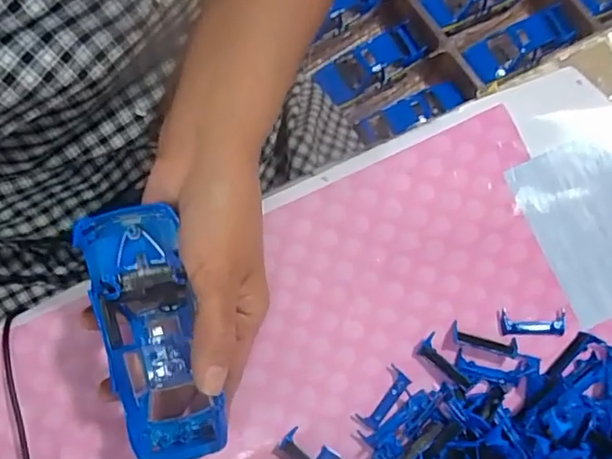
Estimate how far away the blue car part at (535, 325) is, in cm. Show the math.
Endpoints: (498, 322), (565, 323)
Actual span ≈ 4.1 cm
Apparent span = sqrt((565 - 498)^2 + (323 - 322)^2) = 67 px
Focal length ≈ 560 px
Depth = focal length * actual span / apparent span = 560 * 4.1 / 67 = 34.3 cm
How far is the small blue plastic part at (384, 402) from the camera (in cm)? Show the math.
Endpoints: (403, 372), (364, 427)
Actual span ≈ 3.9 cm
Apparent span = sqrt((403 - 364)^2 + (427 - 372)^2) = 67 px
Depth = focal length * actual span / apparent span = 560 * 3.9 / 67 = 32.6 cm
